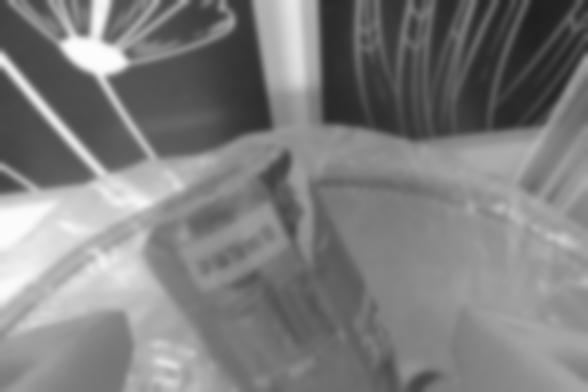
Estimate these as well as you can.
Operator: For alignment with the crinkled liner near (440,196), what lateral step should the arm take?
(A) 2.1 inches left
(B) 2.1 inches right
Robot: (B) 2.1 inches right
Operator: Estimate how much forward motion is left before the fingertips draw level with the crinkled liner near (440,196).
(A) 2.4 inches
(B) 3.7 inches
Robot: (A) 2.4 inches
